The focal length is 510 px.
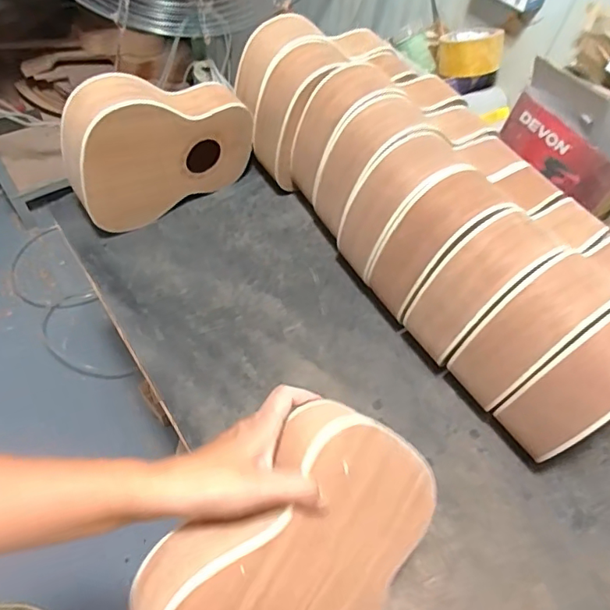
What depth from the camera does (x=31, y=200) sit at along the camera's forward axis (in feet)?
5.615

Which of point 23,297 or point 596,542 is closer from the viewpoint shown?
point 596,542

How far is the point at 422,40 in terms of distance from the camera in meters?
0.899

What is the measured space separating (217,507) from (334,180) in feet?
1.512

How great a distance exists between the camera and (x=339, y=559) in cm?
40.7

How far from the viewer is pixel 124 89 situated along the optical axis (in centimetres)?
63.1

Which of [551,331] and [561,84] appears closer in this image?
[551,331]

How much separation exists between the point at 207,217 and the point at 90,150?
21.3cm

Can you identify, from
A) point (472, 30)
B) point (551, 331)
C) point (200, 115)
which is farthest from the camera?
point (472, 30)

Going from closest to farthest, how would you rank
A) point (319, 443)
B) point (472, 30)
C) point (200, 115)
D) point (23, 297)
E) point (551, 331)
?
1. point (319, 443)
2. point (551, 331)
3. point (200, 115)
4. point (472, 30)
5. point (23, 297)

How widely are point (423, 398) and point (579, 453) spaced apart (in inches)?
7.65

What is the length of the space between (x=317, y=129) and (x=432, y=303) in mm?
285

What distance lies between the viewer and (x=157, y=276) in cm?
72.5

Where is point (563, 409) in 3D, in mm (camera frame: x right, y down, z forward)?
(256, 105, 519)

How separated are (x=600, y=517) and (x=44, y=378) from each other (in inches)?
56.94

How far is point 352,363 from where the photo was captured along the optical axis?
68.1 centimetres

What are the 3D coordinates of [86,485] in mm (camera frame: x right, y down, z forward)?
(-159, 131, 356)

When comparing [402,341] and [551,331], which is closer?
[551,331]

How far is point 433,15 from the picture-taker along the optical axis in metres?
1.003

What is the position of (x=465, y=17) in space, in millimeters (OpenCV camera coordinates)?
(286, -518, 940)

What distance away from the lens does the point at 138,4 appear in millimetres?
1126

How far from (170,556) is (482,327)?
0.385 m

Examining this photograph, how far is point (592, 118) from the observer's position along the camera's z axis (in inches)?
27.84
